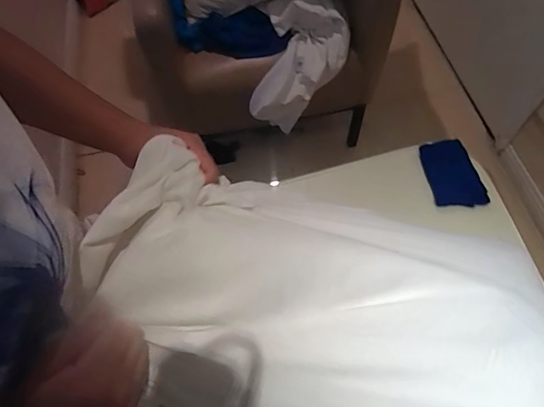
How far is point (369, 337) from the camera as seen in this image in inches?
14.12

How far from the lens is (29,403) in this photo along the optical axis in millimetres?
276

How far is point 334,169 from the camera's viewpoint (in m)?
0.81

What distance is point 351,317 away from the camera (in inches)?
14.11

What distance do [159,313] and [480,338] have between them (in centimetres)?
31.4

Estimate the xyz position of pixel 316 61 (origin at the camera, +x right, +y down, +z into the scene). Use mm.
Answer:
(124, -391, 1091)

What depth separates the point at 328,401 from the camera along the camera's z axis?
34.4 centimetres

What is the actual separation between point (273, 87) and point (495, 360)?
891 mm

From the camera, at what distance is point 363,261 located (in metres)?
0.39

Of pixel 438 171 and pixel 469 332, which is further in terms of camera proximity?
pixel 438 171

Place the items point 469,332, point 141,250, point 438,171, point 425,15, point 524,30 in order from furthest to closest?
point 425,15 → point 524,30 → point 438,171 → point 469,332 → point 141,250

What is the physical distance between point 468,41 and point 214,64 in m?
0.95

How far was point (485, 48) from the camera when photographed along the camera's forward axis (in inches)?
54.79

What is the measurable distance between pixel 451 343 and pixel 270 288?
0.19 m

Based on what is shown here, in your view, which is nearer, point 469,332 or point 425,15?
point 469,332

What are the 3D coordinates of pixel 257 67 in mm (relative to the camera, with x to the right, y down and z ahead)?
(-39, -377, 1108)

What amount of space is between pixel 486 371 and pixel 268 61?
944 millimetres

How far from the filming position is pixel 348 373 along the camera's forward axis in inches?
13.66

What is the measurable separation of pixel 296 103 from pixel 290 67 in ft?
0.33

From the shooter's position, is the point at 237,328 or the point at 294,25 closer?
the point at 237,328

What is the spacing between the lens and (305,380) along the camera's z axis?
0.34 metres

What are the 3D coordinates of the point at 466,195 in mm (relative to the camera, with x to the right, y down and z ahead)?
(388, -16, 766)

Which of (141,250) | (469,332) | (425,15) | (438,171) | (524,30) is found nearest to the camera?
(141,250)
